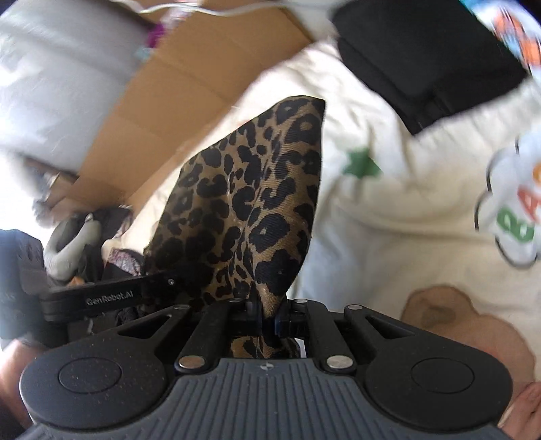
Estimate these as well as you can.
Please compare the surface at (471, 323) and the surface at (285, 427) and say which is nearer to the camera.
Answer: Should be the surface at (285, 427).
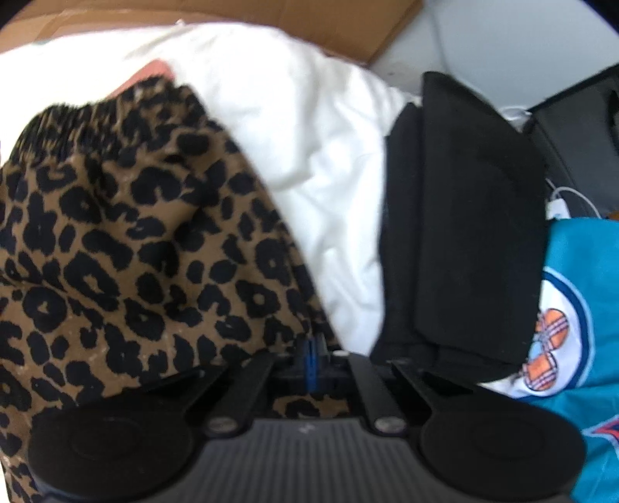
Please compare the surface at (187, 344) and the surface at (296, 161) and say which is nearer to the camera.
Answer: Should be the surface at (187, 344).
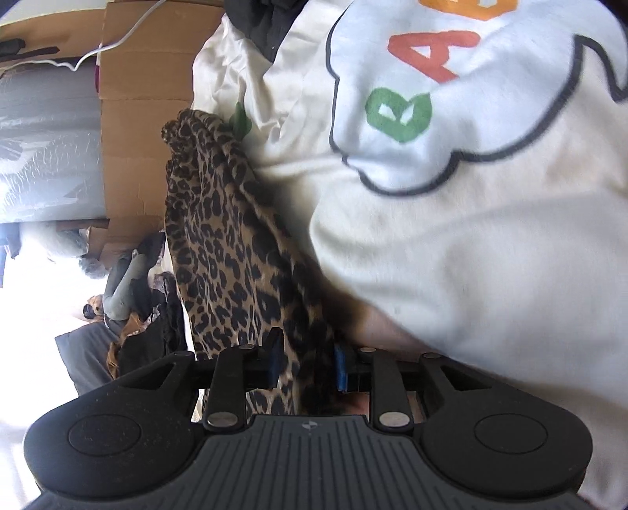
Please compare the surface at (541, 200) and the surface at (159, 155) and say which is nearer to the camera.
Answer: Should be the surface at (541, 200).
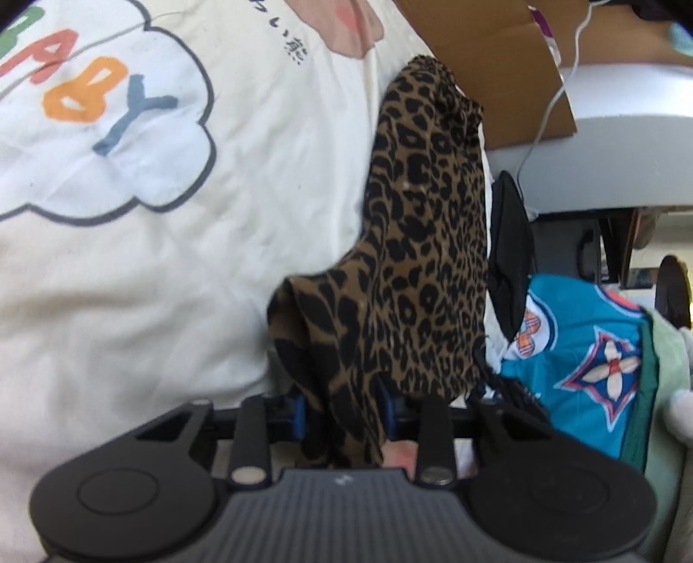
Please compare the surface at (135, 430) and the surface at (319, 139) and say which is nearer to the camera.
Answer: Should be the surface at (135, 430).
